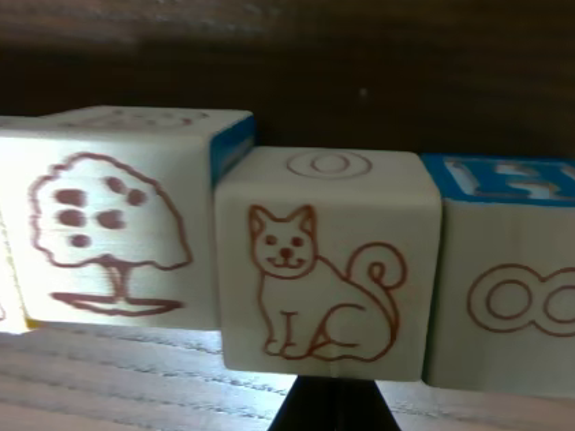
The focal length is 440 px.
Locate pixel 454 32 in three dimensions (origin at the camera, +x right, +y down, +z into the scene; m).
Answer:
(0.029, -0.032, 0.074)

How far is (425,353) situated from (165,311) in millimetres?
38

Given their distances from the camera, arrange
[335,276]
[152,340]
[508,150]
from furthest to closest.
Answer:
1. [152,340]
2. [508,150]
3. [335,276]

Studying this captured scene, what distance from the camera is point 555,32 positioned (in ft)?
0.236

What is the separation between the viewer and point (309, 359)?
0.206 feet

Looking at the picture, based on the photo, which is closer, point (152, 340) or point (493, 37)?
point (493, 37)

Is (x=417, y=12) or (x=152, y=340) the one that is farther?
(x=152, y=340)

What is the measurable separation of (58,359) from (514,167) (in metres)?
0.108

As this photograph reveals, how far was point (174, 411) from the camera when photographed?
0.361 feet

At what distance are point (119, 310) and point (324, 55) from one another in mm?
53

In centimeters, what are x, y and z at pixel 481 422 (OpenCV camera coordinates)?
(4.6, 4.9, 10.0)

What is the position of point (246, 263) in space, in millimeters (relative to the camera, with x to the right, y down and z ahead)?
(-5, 6, 59)

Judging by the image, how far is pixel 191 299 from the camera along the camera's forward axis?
0.063m

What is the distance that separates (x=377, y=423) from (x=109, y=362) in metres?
0.071

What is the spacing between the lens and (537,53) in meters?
0.073

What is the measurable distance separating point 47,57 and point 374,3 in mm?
60

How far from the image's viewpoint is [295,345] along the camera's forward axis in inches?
2.46

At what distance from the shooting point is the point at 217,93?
0.273 feet

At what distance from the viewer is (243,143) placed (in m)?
0.072

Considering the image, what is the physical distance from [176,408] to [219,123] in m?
0.076

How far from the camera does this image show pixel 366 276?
0.190ft

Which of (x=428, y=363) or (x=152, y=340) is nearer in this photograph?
(x=428, y=363)

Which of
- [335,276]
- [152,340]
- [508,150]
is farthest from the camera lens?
[152,340]
